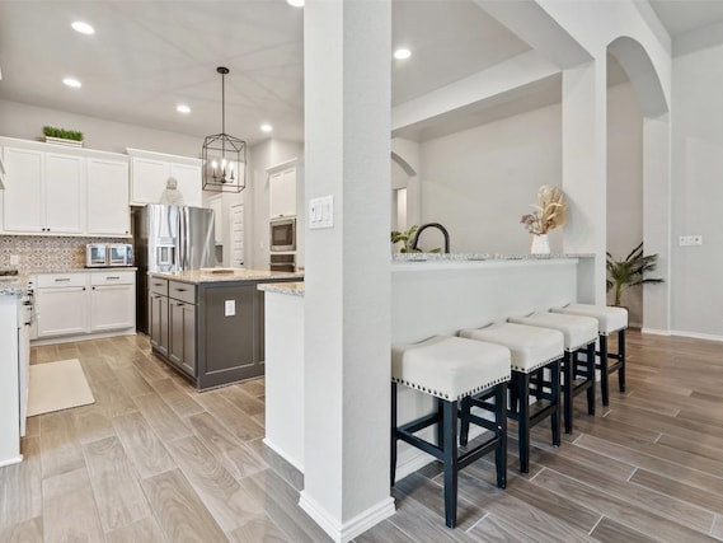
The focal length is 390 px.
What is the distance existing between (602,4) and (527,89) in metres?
1.07

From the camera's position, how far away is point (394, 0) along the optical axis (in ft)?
10.5

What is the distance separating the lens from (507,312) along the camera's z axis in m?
2.57

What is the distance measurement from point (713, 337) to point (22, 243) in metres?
8.38

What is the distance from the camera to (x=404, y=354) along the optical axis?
5.41 ft

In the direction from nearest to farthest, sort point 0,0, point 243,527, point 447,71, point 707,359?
point 243,527 < point 0,0 < point 707,359 < point 447,71

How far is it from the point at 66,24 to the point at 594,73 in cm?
449

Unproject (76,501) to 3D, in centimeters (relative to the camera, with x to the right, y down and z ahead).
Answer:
(-122, 98, 161)

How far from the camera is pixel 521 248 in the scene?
6098mm

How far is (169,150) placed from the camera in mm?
6125

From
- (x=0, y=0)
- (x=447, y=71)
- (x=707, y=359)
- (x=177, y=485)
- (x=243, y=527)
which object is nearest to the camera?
(x=243, y=527)

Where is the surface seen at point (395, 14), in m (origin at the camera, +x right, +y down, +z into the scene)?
(0.29, -2.24, 3.40)

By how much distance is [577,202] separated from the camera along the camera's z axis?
334 cm

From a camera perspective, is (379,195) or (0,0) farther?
(0,0)

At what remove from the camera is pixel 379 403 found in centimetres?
154

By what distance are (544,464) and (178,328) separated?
2.88 m

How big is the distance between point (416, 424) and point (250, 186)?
20.3ft

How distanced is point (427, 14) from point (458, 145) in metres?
3.60

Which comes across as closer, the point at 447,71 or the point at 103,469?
the point at 103,469

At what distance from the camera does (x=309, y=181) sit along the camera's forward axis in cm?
154

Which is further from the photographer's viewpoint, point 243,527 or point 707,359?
point 707,359

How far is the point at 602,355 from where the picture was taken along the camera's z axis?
270cm

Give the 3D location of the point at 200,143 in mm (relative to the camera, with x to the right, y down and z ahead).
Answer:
(-2744, -2176, 6484)
